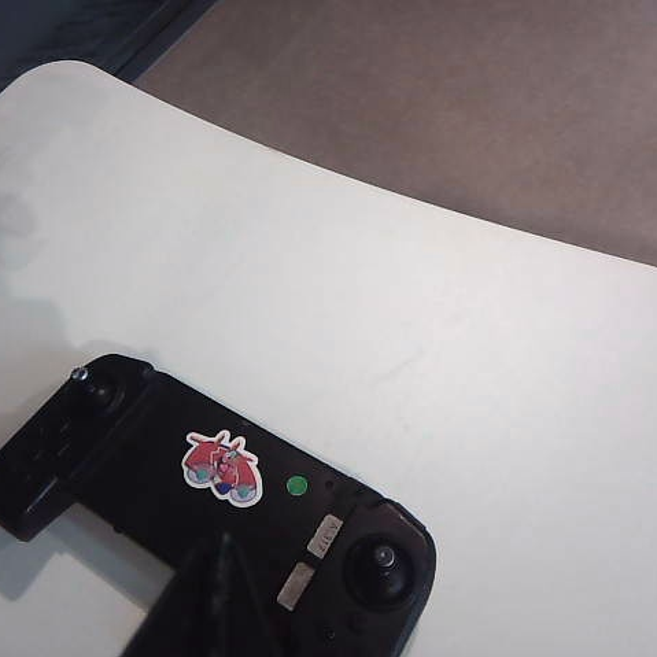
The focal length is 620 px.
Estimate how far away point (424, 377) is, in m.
0.347
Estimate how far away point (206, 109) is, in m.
1.453
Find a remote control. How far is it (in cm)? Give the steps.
Position in the image: (126, 442)
Endpoints: (26, 422), (417, 618)
Size in the image = √((417 - 26)² + (618 - 422)²) = 437 px
Physical size ≈ 21.6 cm
Depth = focal length · physical size / size in the image = 620 · 21.6 / 437 = 30.6 cm
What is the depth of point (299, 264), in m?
0.400
